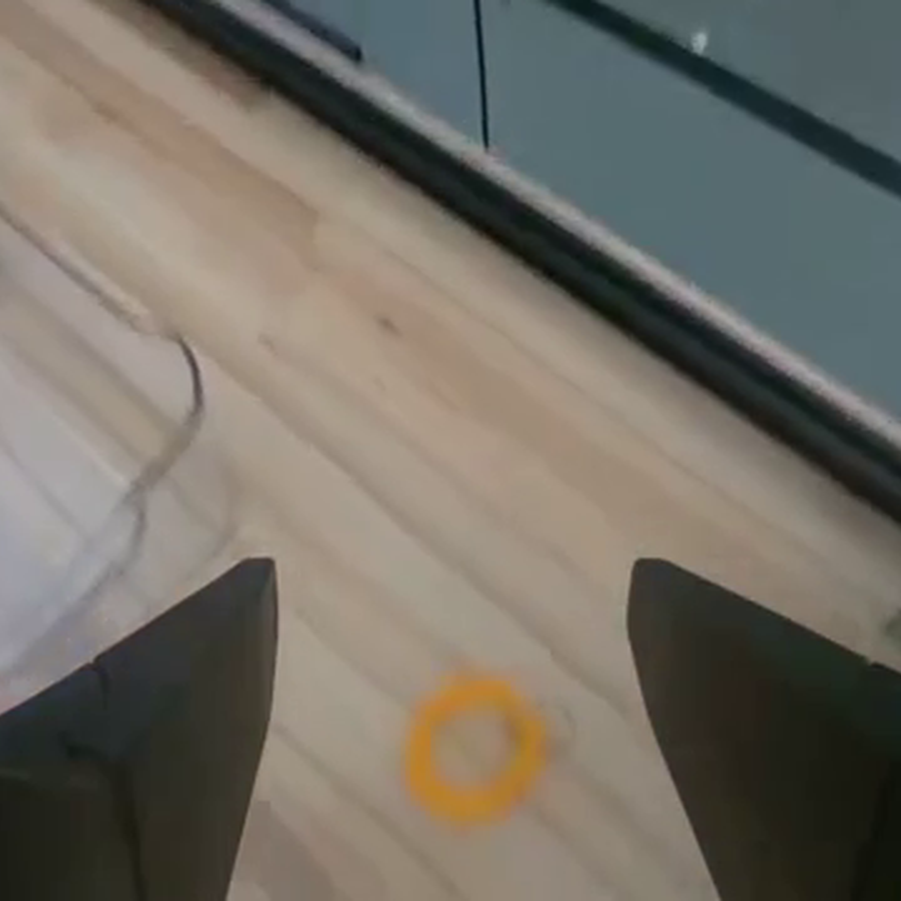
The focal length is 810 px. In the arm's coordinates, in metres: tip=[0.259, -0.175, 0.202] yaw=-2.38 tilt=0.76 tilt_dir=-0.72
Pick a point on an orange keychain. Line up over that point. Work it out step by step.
Orange keychain: pixel (471, 747)
Going straight down, the gripper lands at: (455, 725)
Error right in the picture ≈ 0.007 m
Error up in the picture ≈ -0.008 m
Picture right, in the arm's axes = (cos(yaw), sin(yaw)) = (cos(-2.38), sin(-2.38)) = (-0.724, -0.690)
Picture up, in the arm's axes = (-sin(yaw), cos(yaw)) = (0.690, -0.724)
Move = error right × picture right + error up × picture up = 0.007 × (-0.724, -0.690) + (-0.008) × (0.690, -0.724) = (-0.011, 0.001) m
Target = tip + move = (0.259, -0.175) + (-0.011, 0.001) = (0.248, -0.174) m
Distance to move = √((-0.011)² + 0.001²) = 0.011 m
Lined up already (within 0.02 m)? 0.011 < 0.02, so yes
